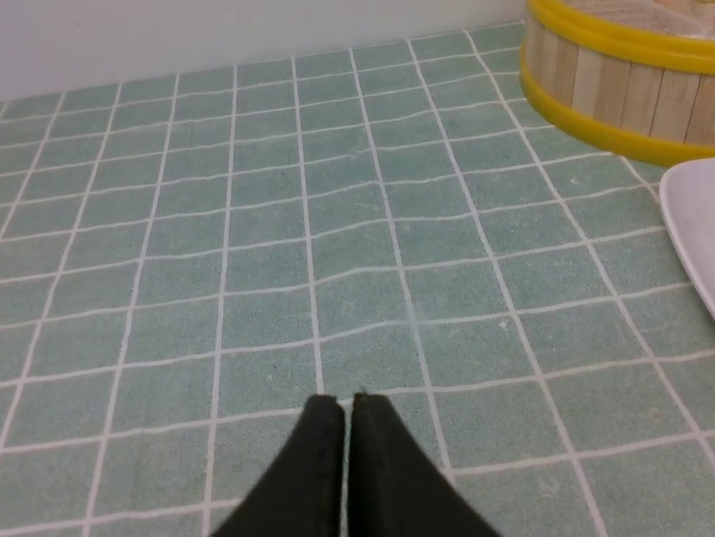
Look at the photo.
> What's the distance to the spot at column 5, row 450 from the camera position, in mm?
~290 millimeters
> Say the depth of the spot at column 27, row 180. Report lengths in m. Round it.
~0.46 meters
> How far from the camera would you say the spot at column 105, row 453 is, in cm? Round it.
~28 centimeters
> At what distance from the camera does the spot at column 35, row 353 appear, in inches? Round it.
~13 inches
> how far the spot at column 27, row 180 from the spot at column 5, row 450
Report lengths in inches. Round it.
~9 inches
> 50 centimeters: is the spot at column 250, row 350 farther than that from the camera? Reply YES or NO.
NO
